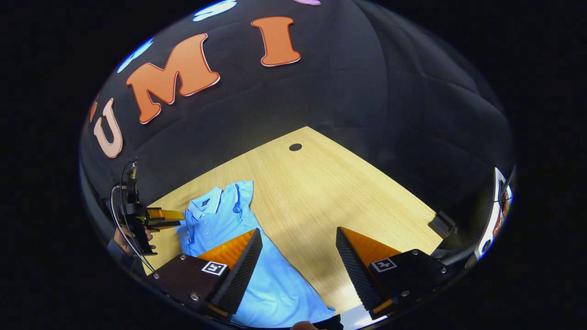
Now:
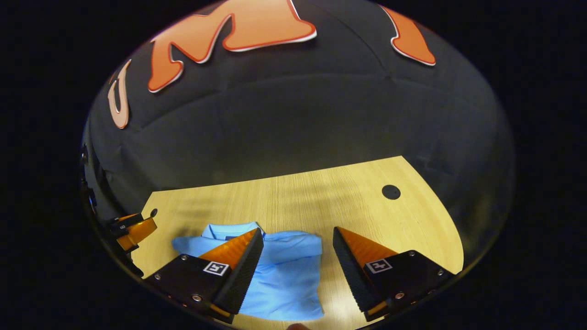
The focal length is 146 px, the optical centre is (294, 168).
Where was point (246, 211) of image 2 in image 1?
[212, 185]
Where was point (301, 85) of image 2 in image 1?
[220, 106]
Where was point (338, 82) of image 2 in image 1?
[237, 99]
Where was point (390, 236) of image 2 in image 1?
[297, 169]
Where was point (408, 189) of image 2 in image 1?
[310, 143]
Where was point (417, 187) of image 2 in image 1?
[317, 141]
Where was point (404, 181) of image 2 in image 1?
[306, 140]
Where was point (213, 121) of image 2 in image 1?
[183, 135]
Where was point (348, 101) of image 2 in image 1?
[246, 106]
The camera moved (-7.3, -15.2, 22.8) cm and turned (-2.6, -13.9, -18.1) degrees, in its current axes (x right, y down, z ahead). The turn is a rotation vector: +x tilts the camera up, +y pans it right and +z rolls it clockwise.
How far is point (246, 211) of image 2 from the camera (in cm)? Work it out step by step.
Same point in image 1: (212, 185)
Lens distortion: too large to triangulate
Depth ~ 33.2 cm
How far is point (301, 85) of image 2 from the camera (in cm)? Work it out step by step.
Same point in image 1: (220, 106)
Lens distortion: too large to triangulate
Depth ~ 21.3 cm
